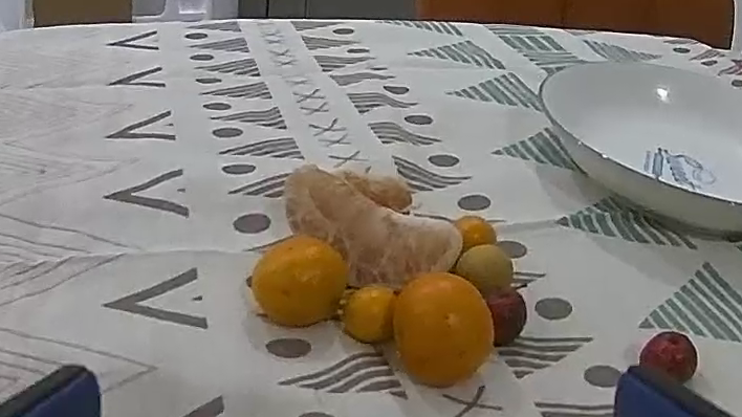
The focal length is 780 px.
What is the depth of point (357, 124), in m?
0.485
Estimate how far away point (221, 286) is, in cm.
34.4
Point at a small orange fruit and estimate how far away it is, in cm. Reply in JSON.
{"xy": [297, 280], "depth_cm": 31.6}
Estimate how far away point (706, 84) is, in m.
0.538
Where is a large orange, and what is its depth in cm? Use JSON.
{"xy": [442, 322], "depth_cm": 29.3}
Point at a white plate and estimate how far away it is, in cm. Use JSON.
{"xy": [711, 156], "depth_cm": 50.1}
